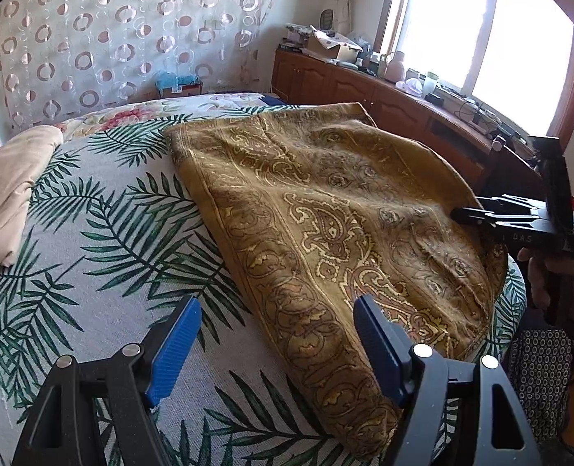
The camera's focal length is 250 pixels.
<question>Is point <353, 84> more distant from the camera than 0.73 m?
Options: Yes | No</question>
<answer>Yes</answer>
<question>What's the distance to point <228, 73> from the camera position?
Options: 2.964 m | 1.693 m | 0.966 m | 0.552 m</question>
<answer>1.693 m</answer>
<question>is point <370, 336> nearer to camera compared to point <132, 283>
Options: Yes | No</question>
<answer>Yes</answer>
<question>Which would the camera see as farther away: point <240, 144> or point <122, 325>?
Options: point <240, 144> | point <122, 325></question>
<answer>point <240, 144></answer>
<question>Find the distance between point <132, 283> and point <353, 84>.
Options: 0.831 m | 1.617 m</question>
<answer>1.617 m</answer>
